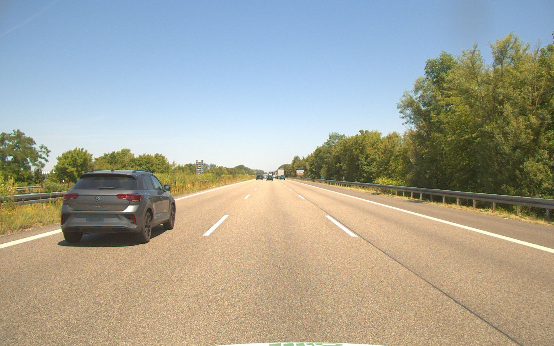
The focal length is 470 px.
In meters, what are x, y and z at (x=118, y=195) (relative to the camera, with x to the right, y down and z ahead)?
(-2.96, 0.44, 8.42)

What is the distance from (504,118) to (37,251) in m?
24.9

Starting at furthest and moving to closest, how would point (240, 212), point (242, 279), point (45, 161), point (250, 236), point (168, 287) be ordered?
point (45, 161), point (240, 212), point (250, 236), point (242, 279), point (168, 287)

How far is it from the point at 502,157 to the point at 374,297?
21.0 meters

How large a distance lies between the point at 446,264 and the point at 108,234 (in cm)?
583

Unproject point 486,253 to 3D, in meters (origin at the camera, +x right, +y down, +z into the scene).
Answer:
(4.11, 1.60, 9.36)

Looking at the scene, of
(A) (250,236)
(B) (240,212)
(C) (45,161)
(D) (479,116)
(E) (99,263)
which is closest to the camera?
(E) (99,263)

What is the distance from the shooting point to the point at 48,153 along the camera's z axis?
203 feet

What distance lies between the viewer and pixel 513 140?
24.4 metres

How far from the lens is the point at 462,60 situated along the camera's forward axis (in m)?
25.6

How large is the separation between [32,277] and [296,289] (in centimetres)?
399

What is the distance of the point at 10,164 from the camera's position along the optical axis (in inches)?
2358

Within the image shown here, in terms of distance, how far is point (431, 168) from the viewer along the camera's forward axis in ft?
115

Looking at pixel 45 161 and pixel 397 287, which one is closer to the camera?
pixel 397 287

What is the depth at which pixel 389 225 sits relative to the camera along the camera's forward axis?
579 inches

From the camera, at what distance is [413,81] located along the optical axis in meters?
35.8

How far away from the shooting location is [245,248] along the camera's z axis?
9.73 meters

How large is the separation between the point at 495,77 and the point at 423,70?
1338cm

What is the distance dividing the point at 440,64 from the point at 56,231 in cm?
3343

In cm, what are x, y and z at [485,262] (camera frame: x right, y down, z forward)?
(371, 160, 848)

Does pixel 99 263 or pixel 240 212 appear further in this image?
pixel 240 212

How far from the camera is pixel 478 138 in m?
29.4

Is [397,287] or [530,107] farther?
[530,107]
